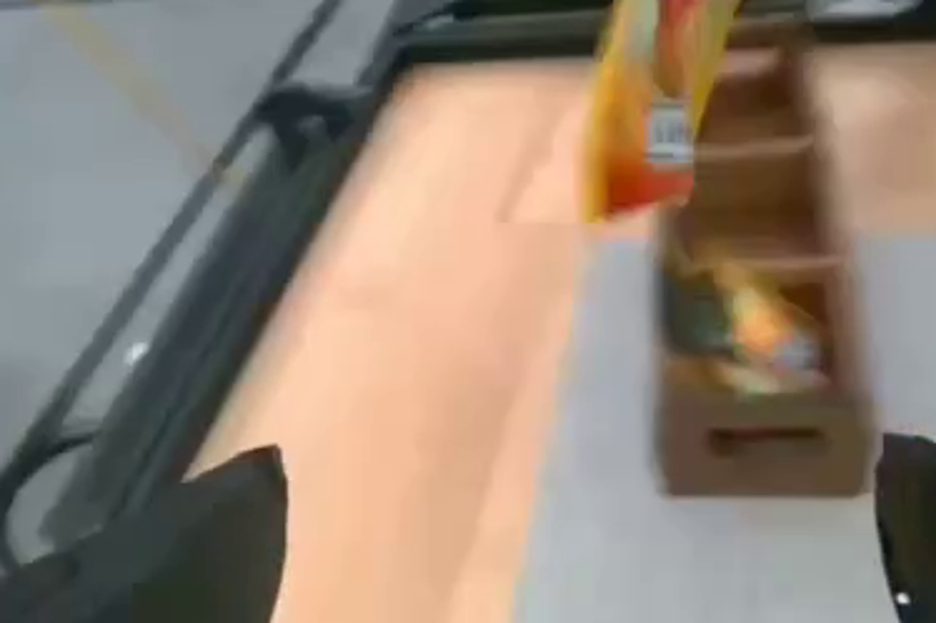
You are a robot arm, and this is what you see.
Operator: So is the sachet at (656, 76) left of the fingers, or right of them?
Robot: Right.
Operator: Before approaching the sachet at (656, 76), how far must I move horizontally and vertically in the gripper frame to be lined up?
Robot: Right: 2.0 cm, up: 4.6 cm.
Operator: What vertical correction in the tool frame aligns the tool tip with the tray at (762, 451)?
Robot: Down: 9.3 cm.
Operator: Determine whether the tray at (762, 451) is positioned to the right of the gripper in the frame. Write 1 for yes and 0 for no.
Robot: 1
